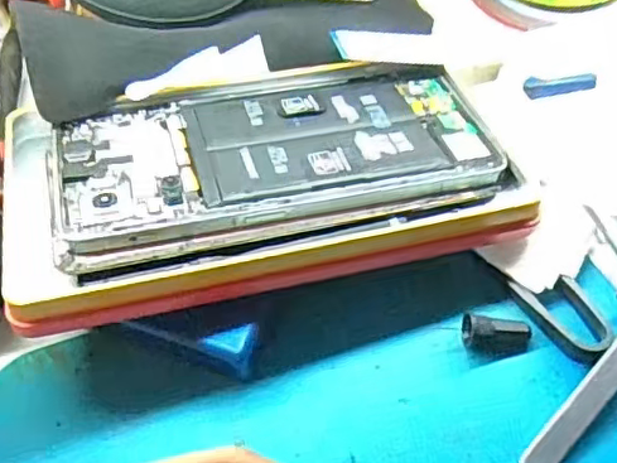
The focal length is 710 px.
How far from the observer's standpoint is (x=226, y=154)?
25.5 centimetres

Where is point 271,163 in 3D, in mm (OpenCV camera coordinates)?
(-13, -24, 250)

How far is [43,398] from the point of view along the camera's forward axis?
236 millimetres

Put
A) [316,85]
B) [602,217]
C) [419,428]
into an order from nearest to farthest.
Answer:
[419,428], [602,217], [316,85]

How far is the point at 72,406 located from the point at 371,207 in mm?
122

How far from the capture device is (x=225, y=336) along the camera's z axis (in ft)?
0.733

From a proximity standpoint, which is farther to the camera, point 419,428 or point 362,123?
point 362,123

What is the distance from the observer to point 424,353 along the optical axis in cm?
23.8

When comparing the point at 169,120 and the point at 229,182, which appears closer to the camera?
the point at 229,182

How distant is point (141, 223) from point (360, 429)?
9.7cm

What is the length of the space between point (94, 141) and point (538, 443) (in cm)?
18.3

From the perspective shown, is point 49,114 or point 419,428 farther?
point 49,114

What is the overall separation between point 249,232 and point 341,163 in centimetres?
4.4

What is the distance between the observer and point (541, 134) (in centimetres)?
27.8

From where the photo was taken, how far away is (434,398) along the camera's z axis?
0.230 meters

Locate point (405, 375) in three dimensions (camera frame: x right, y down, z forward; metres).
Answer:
(0.032, 0.048, 0.235)

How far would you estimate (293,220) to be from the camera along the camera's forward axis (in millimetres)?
237

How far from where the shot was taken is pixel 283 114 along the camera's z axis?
0.897 feet

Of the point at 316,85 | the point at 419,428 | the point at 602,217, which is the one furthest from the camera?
the point at 316,85

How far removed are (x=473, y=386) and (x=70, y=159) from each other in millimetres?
160

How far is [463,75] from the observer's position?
293 mm

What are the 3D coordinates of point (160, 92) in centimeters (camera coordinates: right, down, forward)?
(-5.7, -5.4, 27.4)

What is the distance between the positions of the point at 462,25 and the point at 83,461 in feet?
0.781
